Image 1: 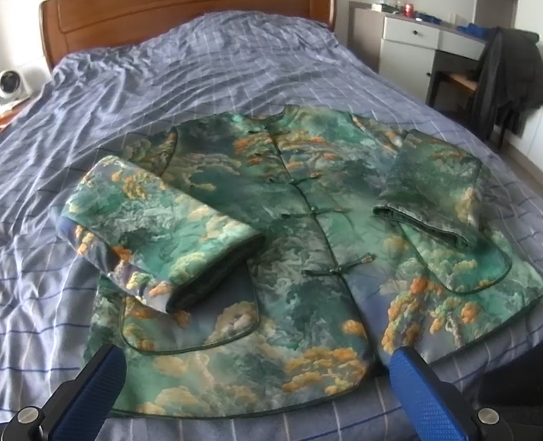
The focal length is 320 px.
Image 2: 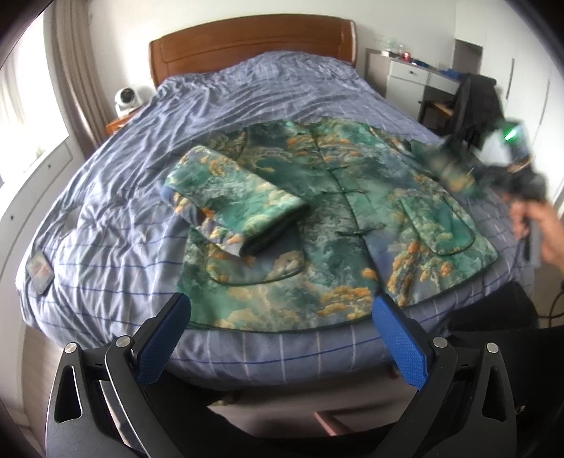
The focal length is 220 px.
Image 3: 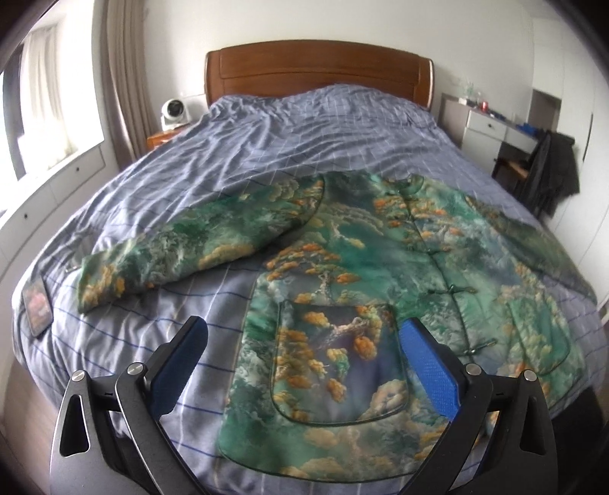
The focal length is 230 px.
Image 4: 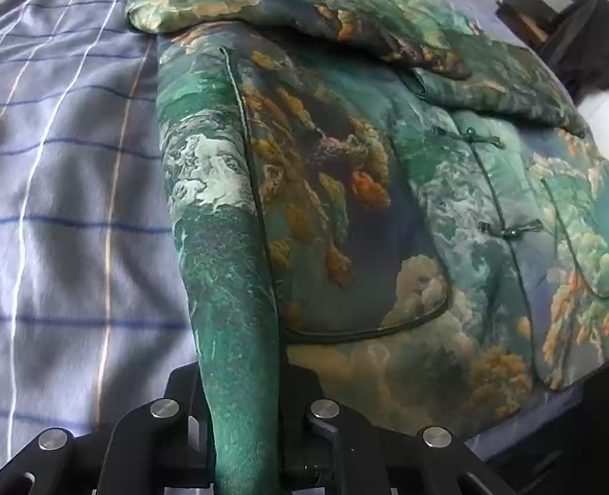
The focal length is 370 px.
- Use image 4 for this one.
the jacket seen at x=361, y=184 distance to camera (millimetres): 176
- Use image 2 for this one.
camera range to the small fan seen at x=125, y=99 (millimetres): 1373
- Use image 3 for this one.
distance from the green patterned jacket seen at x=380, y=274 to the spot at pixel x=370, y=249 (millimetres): 55
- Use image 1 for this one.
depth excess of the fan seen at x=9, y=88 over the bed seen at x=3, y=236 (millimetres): 996
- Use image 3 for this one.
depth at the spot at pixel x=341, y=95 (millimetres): 1230
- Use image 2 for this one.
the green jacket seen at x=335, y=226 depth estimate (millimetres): 328
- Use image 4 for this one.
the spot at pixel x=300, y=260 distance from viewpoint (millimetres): 140
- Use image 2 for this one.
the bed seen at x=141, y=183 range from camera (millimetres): 478
